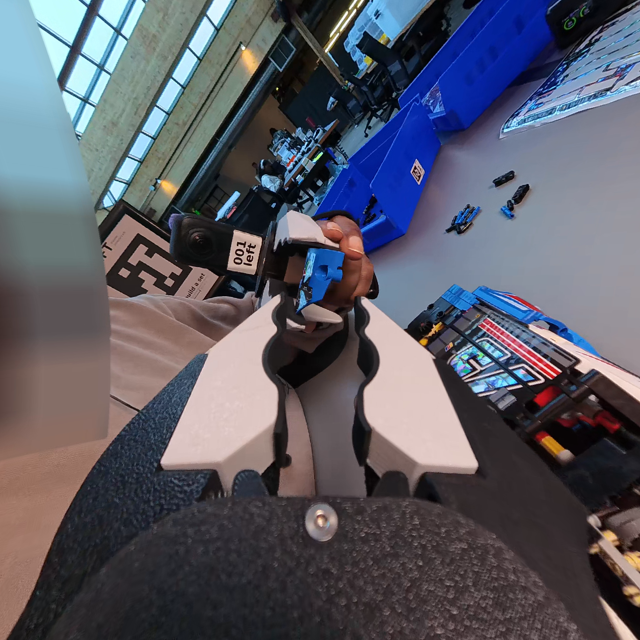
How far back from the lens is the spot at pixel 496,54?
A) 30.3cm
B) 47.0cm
B) 47.0cm
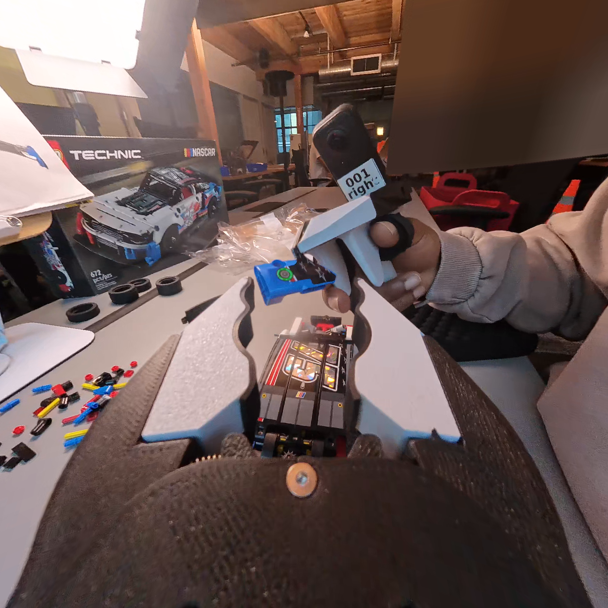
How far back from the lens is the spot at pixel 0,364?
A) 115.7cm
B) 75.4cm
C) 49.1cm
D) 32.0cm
D) 32.0cm
